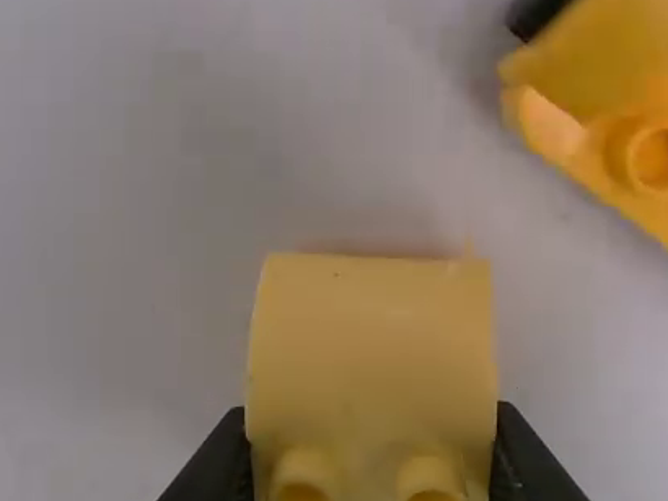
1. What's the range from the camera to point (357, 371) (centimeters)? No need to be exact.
around 8 centimeters
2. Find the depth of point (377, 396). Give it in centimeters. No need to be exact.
around 8 centimeters
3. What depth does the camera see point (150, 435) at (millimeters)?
around 110 millimeters
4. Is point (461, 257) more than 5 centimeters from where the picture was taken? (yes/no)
yes
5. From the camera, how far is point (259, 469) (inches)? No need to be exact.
around 3 inches
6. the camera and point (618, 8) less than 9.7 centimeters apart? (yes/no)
yes
